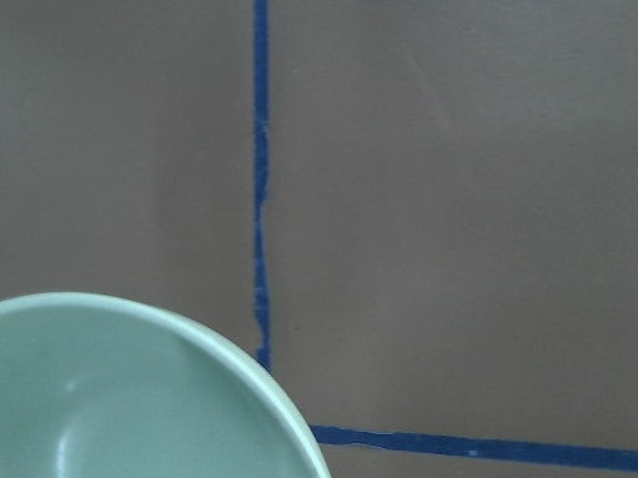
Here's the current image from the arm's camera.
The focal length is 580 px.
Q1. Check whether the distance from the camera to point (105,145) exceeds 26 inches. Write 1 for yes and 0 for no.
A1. 0

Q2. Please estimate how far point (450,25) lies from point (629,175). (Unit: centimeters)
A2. Roughly 11.9 centimeters in a straight line.

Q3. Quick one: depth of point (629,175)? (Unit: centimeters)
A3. 28.1 centimeters or so.

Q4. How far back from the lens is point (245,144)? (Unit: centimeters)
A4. Point (245,144) sits about 34.8 centimeters away.

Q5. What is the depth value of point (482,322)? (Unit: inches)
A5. Its depth is about 11.7 inches.

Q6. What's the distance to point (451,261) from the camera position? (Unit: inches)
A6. Estimated at 12.0 inches.

